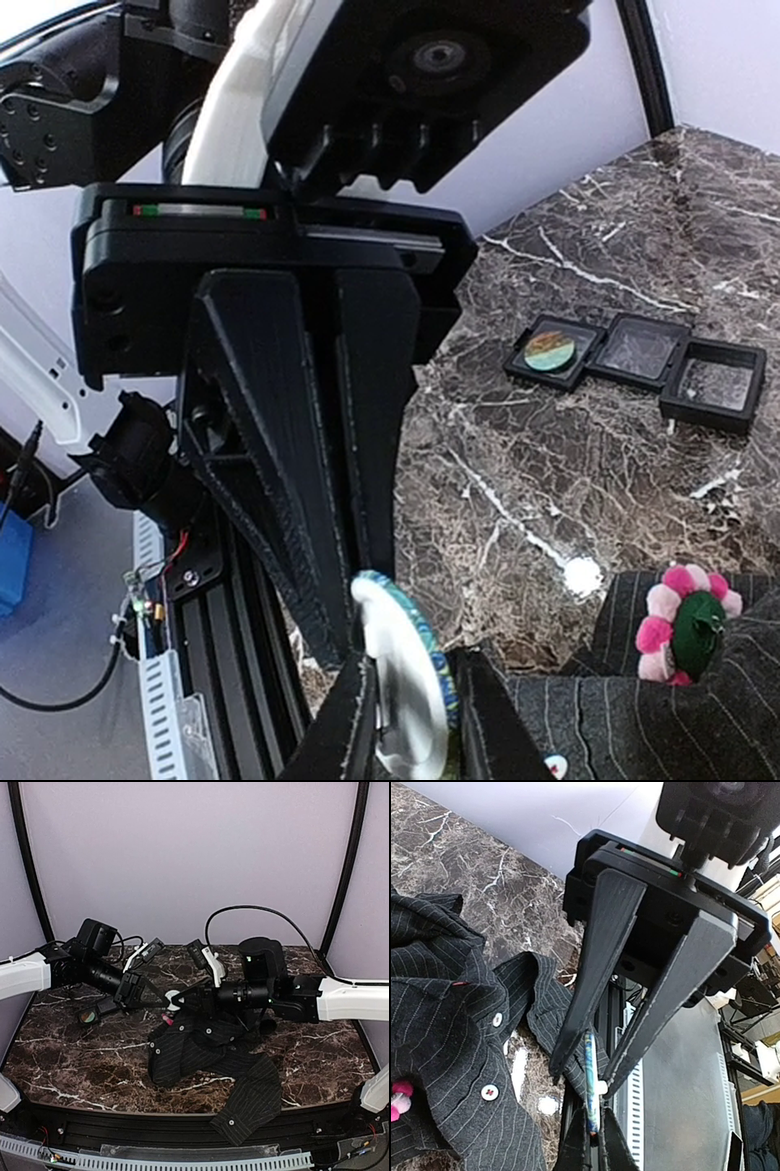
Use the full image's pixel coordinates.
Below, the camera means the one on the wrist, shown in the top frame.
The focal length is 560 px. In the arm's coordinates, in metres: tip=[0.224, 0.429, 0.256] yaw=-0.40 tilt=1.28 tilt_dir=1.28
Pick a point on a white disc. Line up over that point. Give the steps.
White disc: at (402, 666)
Going straight down, the gripper lands at: (419, 672)
Offset right in the picture ≈ 0.001 m
Offset up in the picture ≈ -0.003 m
Picture right, in the arm's axes = (cos(yaw), sin(yaw)) = (cos(-0.40), sin(-0.40)) = (0.921, -0.389)
Picture up, in the arm's axes = (-sin(yaw), cos(yaw)) = (0.389, 0.921)
Move = offset right * picture right + offset up * picture up = 0.001 * (0.921, -0.389) + (-0.003) * (0.389, 0.921) = (0.000, -0.003) m
Target = tip + move = (0.224, 0.429) + (0.000, -0.003) = (0.224, 0.426) m
Length of the move = sqrt(0.000^2 + (-0.003)^2) = 0.003 m
Lined up already (within 0.02 m)? 0.003 < 0.02, so yes
